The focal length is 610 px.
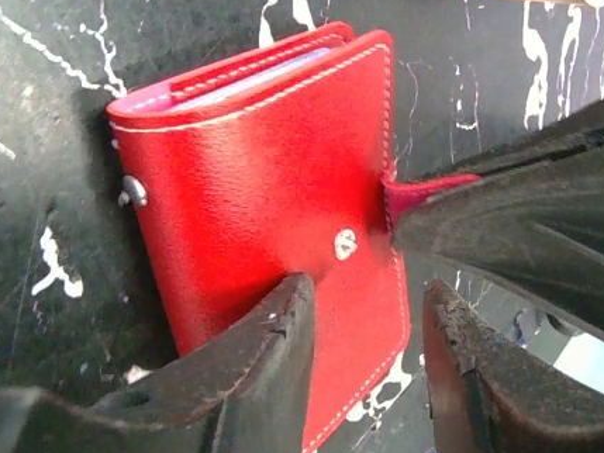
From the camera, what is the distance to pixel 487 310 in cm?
29.8

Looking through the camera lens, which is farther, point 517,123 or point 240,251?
point 517,123

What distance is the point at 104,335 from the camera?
13.6 centimetres

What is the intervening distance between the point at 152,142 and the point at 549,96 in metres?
0.228

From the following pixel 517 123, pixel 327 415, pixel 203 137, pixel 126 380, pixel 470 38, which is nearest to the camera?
pixel 203 137

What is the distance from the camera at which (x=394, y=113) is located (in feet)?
0.634

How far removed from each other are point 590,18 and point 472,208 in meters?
0.212

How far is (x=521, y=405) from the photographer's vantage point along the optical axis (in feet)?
0.226

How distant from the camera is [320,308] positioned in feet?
0.533

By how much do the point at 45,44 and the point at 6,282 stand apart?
43 mm

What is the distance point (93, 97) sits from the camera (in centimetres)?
12.0

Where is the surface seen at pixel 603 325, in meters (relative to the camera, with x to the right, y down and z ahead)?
(0.079, 0.026, 0.152)

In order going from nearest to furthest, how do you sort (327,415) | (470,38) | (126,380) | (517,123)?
1. (126,380)
2. (327,415)
3. (470,38)
4. (517,123)

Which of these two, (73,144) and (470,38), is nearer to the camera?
(73,144)

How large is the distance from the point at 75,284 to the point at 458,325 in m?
0.076

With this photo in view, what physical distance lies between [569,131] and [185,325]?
0.101 metres

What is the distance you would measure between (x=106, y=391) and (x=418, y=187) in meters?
0.090

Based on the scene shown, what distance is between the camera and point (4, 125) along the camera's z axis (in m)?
0.111

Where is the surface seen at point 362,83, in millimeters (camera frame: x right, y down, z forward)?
(15, -35, 147)

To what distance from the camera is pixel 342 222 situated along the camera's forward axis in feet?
0.521

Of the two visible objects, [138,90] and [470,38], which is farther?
[470,38]

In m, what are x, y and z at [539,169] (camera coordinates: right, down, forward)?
(0.056, -0.013, 0.138)

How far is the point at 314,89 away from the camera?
13.5 cm
